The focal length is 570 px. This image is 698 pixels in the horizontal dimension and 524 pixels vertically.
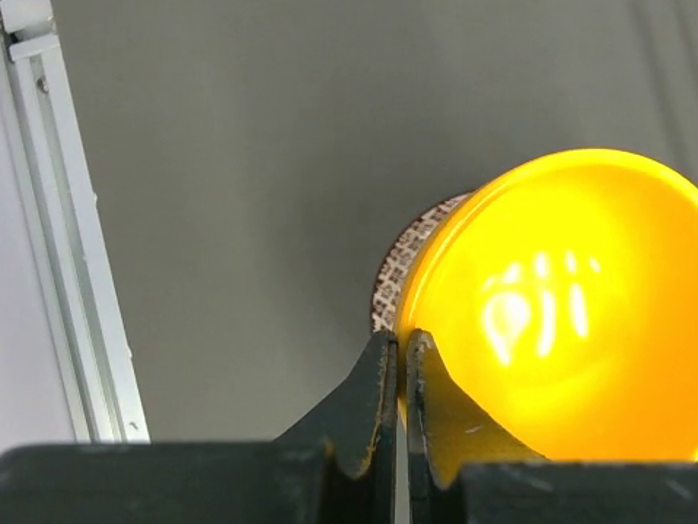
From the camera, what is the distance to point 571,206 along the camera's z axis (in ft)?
0.570

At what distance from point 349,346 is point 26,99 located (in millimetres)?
270

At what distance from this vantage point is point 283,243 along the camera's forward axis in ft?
1.075

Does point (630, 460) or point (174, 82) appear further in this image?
point (174, 82)

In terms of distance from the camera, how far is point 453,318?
7.22 inches

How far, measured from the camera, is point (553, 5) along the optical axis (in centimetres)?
29.5

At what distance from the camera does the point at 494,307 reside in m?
0.189

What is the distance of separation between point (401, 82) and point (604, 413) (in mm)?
205

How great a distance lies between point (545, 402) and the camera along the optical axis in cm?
19.4

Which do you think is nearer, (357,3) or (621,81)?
(621,81)

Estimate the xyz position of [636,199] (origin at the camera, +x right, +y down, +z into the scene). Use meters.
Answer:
(0.086, -0.019, 0.164)

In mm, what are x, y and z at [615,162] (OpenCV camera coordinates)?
(73, -27, 150)

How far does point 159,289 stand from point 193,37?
0.485 feet

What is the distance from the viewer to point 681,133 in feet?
0.925

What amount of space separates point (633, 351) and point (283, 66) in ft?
0.786

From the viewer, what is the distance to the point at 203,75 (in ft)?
1.108

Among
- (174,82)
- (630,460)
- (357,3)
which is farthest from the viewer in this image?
(174,82)

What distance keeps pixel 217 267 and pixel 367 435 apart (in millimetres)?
268

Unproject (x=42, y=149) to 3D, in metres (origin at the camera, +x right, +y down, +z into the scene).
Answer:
(-0.198, -0.073, 0.387)

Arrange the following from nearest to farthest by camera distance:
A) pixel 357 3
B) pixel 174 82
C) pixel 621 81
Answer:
pixel 621 81 < pixel 357 3 < pixel 174 82

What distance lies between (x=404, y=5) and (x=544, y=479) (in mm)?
320

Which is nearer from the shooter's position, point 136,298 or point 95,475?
point 95,475

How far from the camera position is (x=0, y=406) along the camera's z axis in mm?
357
